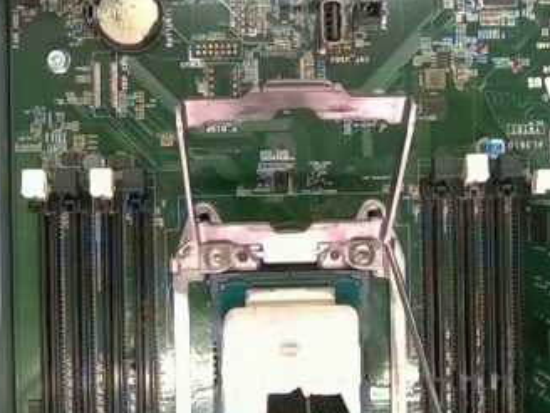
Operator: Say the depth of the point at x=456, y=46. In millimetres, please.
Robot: Approximately 220 mm.
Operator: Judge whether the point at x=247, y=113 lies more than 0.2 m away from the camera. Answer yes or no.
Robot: No.
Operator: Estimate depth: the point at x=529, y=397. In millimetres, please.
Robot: Approximately 219 mm.
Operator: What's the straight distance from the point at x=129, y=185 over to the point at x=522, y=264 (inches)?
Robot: Approximately 5.1 in.
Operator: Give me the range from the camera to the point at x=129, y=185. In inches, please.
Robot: Approximately 8.0 in.
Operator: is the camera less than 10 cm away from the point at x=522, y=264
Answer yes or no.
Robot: No.
